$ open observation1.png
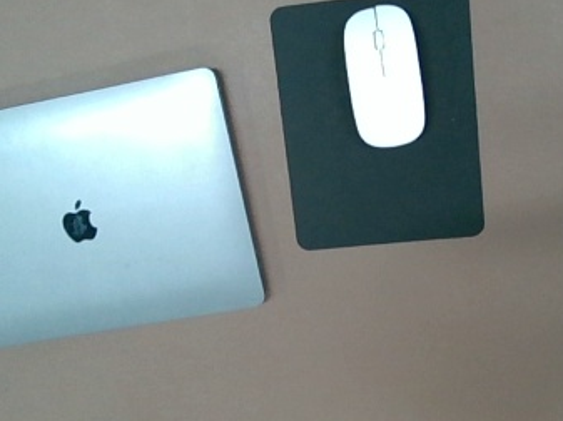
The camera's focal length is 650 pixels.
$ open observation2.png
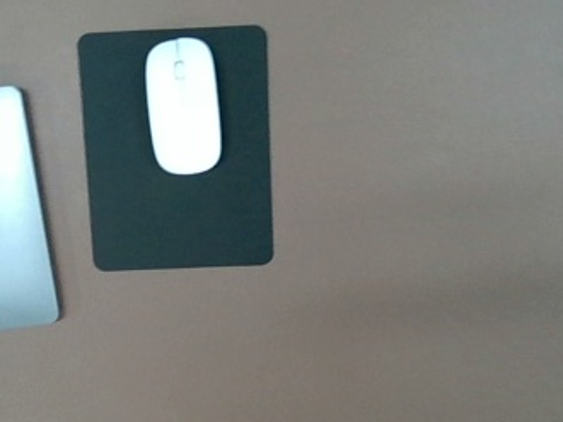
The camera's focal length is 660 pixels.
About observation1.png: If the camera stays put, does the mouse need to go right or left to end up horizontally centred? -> left
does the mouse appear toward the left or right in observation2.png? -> left
